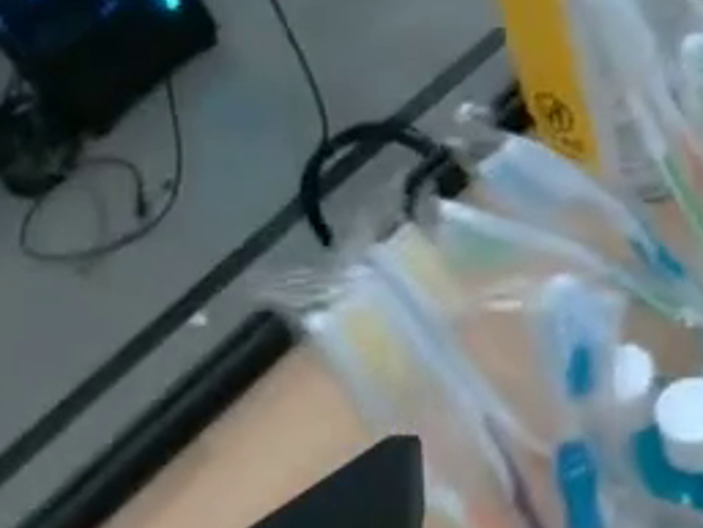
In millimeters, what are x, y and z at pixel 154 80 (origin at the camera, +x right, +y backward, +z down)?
(-512, -2553, -491)

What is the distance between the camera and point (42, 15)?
234.2cm

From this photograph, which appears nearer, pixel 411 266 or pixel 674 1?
pixel 411 266

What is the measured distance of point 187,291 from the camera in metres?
1.923

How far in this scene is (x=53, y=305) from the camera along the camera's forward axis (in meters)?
2.072

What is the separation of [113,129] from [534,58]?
7.266 ft

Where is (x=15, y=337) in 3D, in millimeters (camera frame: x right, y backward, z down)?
(-703, -2046, 163)

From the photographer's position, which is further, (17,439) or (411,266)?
(17,439)

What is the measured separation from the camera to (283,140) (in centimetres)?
217.2

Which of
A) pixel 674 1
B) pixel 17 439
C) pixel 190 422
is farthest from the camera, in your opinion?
pixel 17 439

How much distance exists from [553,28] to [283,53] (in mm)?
2127

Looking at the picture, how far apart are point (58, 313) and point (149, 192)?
363mm

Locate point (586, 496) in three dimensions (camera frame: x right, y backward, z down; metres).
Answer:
(0.068, -0.247, 0.068)

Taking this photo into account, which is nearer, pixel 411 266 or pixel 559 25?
pixel 411 266

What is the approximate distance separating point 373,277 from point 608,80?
0.197 meters

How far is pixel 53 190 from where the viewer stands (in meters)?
2.394

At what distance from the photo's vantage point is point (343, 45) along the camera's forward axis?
236.3 cm

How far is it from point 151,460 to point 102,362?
4.908ft

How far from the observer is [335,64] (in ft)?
7.603

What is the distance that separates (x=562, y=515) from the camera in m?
0.249

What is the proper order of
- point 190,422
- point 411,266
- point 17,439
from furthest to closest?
1. point 17,439
2. point 190,422
3. point 411,266

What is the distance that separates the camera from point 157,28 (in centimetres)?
252.1

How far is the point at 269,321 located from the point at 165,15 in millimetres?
2222
